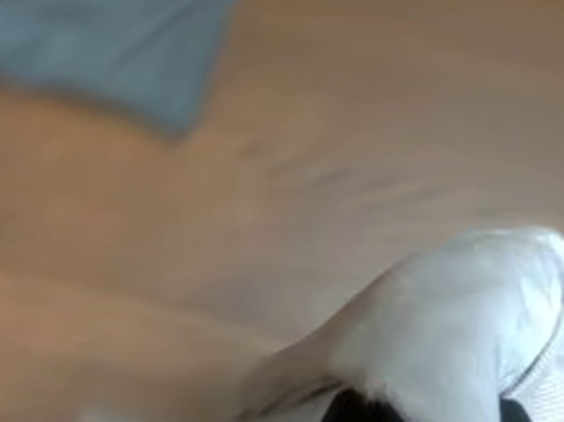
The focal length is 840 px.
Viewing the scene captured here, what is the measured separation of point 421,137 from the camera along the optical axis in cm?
58.4

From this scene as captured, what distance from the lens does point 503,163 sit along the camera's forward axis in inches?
22.85

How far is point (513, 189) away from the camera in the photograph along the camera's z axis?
0.576 m

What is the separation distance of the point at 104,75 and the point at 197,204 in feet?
0.328

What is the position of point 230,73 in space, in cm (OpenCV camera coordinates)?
(-3.3, -9.6, 59.1)

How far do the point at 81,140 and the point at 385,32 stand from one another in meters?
0.221

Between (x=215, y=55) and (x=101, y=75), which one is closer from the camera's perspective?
(x=101, y=75)

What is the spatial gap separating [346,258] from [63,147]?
19.6cm

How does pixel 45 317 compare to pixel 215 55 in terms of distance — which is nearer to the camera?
pixel 45 317

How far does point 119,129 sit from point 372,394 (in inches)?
19.89

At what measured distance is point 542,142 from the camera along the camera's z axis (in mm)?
586

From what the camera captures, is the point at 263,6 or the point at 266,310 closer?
the point at 266,310

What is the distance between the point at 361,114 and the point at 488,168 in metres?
0.097

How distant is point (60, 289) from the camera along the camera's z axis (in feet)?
1.804

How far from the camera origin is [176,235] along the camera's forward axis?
1.839 feet

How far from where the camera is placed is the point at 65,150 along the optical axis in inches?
22.56

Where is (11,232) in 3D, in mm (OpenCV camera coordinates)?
(-163, 12, 558)

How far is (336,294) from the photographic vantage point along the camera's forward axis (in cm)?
55.3

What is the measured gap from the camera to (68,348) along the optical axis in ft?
1.775

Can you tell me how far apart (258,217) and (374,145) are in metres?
0.094

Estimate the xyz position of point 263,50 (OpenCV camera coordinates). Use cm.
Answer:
(-1.1, -11.4, 59.7)
